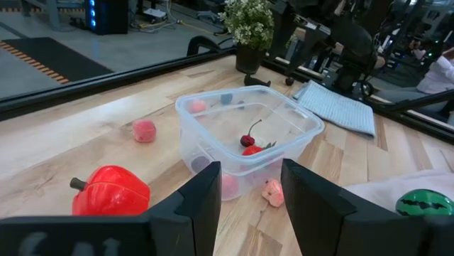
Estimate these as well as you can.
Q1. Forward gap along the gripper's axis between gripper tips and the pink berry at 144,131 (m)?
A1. 0.19 m

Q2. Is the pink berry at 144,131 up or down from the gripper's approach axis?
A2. down

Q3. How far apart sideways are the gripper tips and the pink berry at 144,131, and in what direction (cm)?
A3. left by 12 cm

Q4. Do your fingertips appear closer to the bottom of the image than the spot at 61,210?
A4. no

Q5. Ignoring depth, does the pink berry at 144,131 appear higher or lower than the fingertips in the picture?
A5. higher

